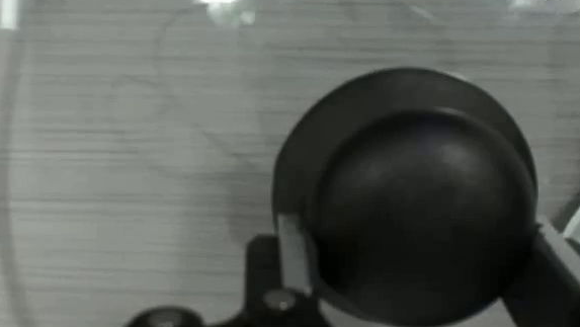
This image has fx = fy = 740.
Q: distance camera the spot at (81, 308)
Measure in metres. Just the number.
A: 0.232
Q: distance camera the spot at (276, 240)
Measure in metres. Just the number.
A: 0.155
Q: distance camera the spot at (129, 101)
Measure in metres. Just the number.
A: 0.220
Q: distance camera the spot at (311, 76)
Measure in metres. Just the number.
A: 0.217
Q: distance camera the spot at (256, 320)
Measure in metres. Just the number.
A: 0.121
